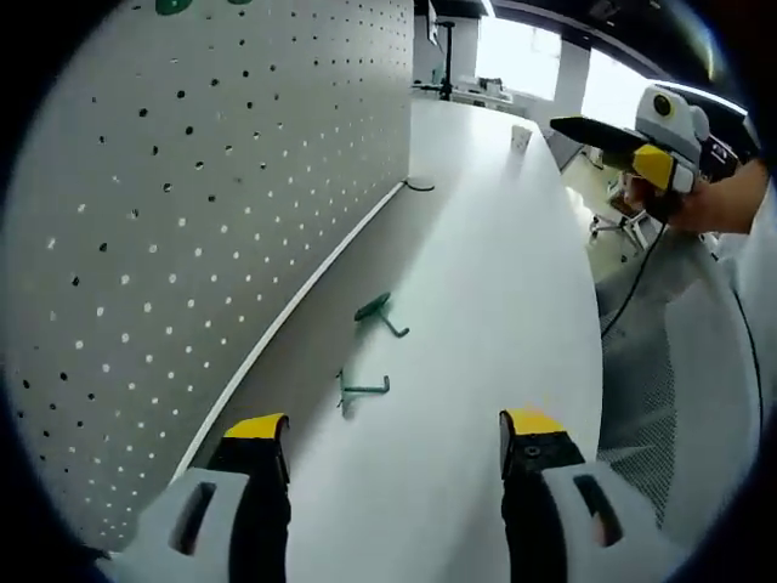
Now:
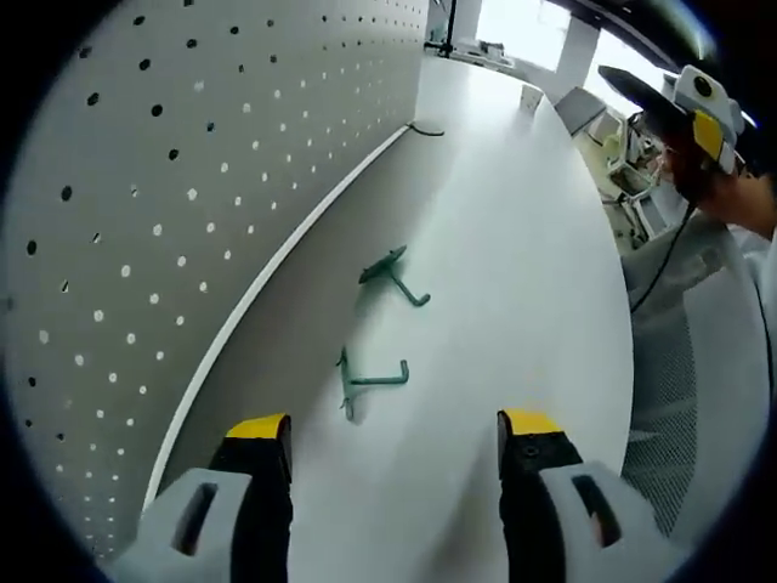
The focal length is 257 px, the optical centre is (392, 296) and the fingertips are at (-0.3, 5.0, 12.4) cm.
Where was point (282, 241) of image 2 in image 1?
[284, 303]
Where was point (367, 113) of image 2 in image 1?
[361, 174]
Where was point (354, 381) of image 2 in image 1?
[348, 388]
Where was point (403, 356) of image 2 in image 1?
[386, 373]
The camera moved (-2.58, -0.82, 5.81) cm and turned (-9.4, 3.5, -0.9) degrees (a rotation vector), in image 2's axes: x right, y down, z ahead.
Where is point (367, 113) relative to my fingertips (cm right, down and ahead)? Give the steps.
Match in image 1: (361, 174)
Lens distortion: too large to triangulate
Depth by eye ~ 22.0 cm
Right of the camera ~ -2.6 cm
Down from the camera ~ -19.2 cm
Offset = (right, down, depth) - fingertips = (-2.6, -19.2, 22.0) - (-0.3, 5.0, 12.4) = (-2.3, -24.2, 9.6) cm
Would closing now pinch that exact spot? no
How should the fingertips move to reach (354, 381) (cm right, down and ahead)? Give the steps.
Match in image 1: (348, 388)
Lens distortion: too large to triangulate
Depth by eye ~ 15.0 cm
Right of the camera ~ -2.3 cm
Down from the camera ~ 5.2 cm
Offset = (right, down, depth) - fingertips = (-2.3, 5.2, 15.0) - (-0.3, 5.0, 12.4) = (-2.0, 0.2, 2.6) cm
Would closing now pinch that exact spot? no
